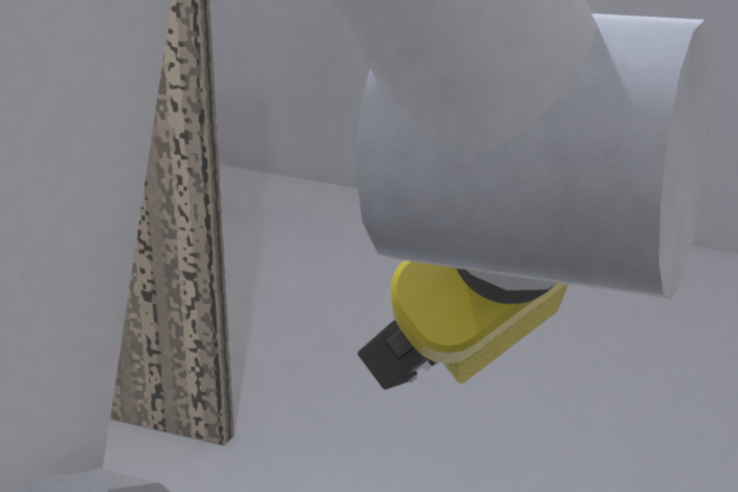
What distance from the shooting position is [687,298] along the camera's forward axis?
3233 millimetres

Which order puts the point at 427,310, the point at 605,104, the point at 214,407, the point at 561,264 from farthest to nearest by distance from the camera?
the point at 214,407
the point at 427,310
the point at 561,264
the point at 605,104

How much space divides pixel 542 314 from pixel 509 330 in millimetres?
50

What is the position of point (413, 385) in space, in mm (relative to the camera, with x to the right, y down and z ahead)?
(103, 321, 2767)

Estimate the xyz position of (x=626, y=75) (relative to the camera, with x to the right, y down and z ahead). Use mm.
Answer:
(71, -47, 329)

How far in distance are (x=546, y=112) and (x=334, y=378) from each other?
2.50m

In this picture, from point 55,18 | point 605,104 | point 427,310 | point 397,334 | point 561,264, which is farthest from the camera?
point 397,334

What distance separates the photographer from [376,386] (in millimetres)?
2766

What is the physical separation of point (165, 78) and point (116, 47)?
208.3cm

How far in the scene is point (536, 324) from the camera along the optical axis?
67.5 centimetres

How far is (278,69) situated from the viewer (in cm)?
423.4

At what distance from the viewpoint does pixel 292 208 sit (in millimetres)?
4001

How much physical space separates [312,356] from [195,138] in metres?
0.81

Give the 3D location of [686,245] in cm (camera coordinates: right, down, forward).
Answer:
(10.0, 0.0, 37.8)

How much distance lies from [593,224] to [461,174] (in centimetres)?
4.0

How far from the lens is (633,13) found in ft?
11.49

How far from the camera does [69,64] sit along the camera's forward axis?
0.23 meters

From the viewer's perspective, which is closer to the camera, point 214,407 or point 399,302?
point 399,302

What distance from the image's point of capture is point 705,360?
2.87 meters

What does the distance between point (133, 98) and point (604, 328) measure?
2.89 m

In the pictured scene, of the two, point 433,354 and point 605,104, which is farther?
point 433,354

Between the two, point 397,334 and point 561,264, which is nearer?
point 561,264

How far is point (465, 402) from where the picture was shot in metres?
2.69
